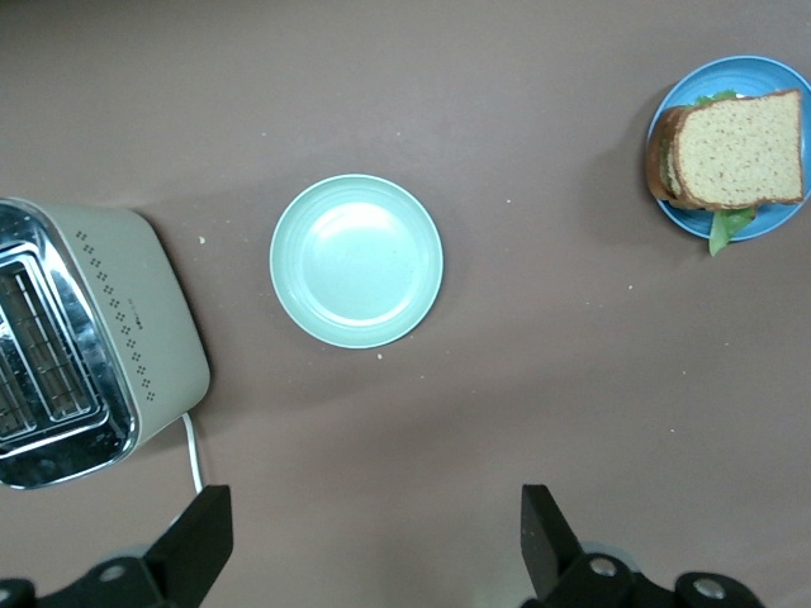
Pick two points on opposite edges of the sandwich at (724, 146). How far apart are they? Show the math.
Real size ≈ 14.2 cm
Edges: (722, 91), (727, 227)
Size in the image = √((727 − 722)² + (227 − 91)²) = 136 px
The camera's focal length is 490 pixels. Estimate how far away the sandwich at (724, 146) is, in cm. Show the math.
Depth = focal length × real size ÷ size in the image = 490 × 14.2 ÷ 136 = 51.2 cm
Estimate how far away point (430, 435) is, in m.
0.618
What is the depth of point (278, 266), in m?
0.568
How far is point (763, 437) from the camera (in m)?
0.614
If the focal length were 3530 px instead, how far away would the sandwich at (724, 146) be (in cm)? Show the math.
Depth = focal length × real size ÷ size in the image = 3530 × 14.2 ÷ 136 = 368.6 cm
